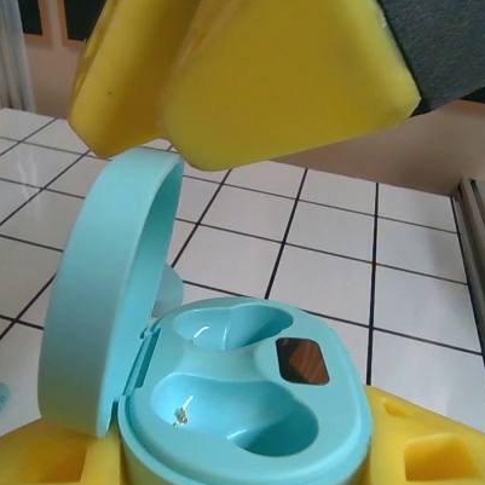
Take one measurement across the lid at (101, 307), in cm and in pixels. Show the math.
Real size ≈ 4.1 cm
Endpoints: (67, 423), (149, 148)
Size in the image = sqrt((149 - 67)^2 + (423 - 148)^2) = 287 px
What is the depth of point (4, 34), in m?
0.73
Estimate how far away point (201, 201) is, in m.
0.59
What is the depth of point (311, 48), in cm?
6.9
